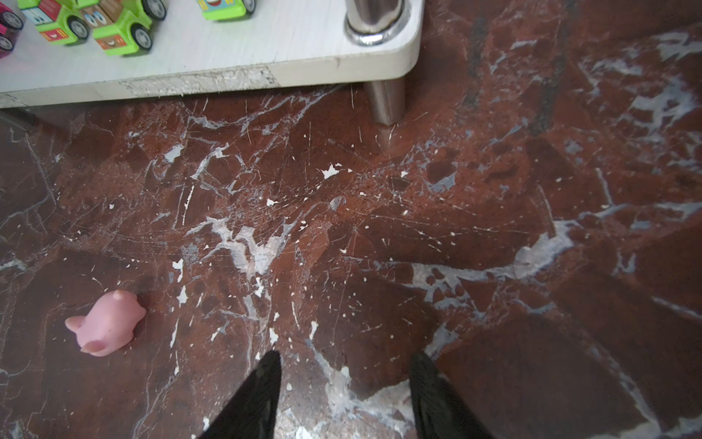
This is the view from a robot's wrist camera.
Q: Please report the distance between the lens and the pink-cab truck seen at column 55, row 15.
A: ~17.4 centimetres.
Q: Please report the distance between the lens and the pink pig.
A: ~17.2 centimetres.
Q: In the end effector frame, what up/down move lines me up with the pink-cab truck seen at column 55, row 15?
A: Up 13.0 centimetres.
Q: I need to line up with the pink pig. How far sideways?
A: Left 16.4 centimetres.
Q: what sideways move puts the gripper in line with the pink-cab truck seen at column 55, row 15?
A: Left 19.8 centimetres.
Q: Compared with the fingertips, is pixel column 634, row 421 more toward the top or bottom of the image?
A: Bottom.
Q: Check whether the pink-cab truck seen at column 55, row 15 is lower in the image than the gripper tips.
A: No.
